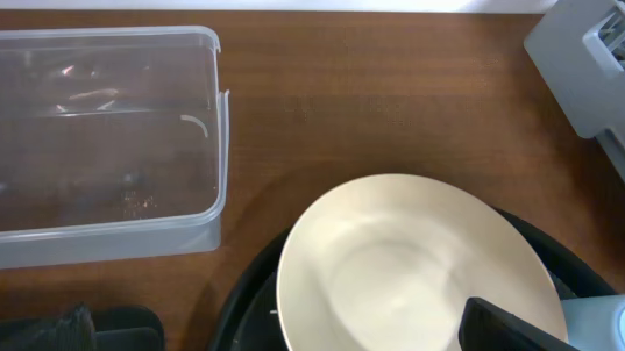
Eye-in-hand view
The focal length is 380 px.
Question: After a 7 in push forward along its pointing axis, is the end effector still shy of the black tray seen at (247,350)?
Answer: no

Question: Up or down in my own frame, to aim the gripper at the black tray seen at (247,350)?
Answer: down

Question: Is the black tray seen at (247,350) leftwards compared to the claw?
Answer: yes

